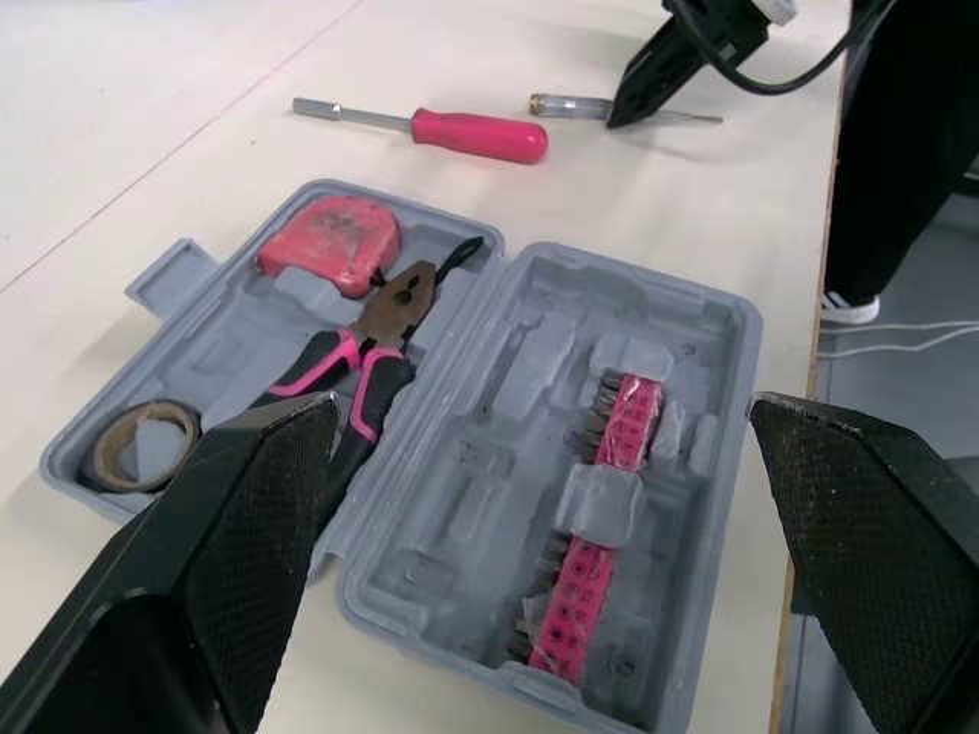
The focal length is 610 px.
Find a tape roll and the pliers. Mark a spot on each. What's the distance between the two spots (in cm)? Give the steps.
Tape roll: pixel (107, 473), depth: about 23.3 cm
Pliers: pixel (372, 343), depth: about 27.5 cm
Gap in the image plane: about 10.8 cm
Depth gap = 27.5 - 23.3 = 4.2 cm
Total distance = sqrt(gap in the image plane^2 + depth gap^2) = sqrt(10.8^2 + 4.2^2) = 11.6 cm
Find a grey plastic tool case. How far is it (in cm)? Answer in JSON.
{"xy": [447, 519], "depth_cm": 22.9}
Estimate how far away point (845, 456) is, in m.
0.08
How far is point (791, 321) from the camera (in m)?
0.31
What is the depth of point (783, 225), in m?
0.35
